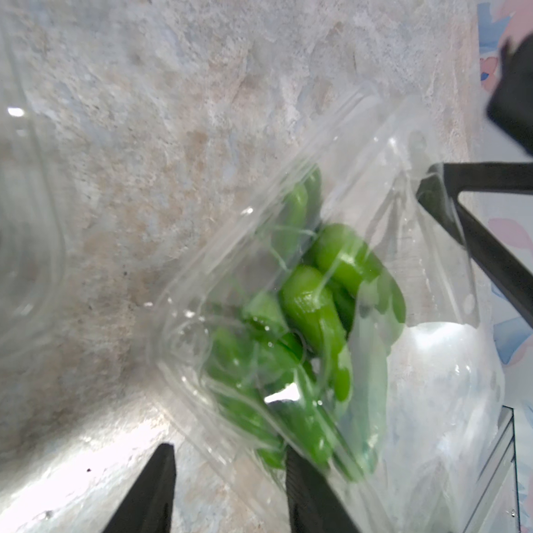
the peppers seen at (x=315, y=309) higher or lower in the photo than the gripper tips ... Higher.
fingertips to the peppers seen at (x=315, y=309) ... 6.4 centimetres.
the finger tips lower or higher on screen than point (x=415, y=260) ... Lower.
